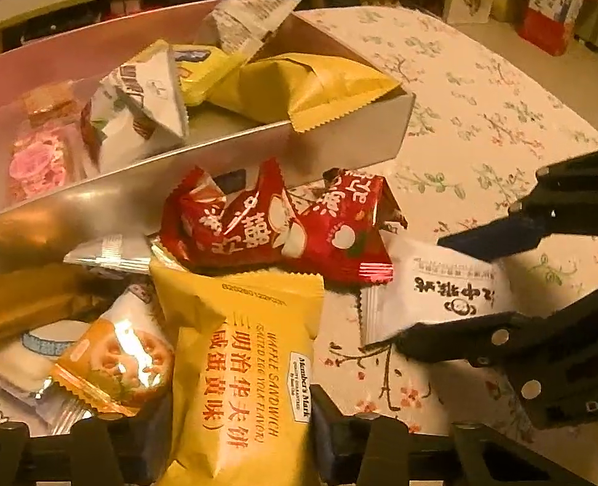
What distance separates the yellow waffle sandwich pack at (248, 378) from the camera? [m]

In this image, the depth of the yellow waffle sandwich pack at (248, 378) is roughly 0.127 m.

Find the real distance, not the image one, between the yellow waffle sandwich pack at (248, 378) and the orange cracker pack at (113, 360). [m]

The direct distance between the yellow waffle sandwich pack at (248, 378) and the orange cracker pack at (113, 360) works out to 0.056 m.

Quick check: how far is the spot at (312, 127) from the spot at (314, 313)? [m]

A straight line from the spot at (312, 127) to the spot at (314, 313) would be 0.098 m long.

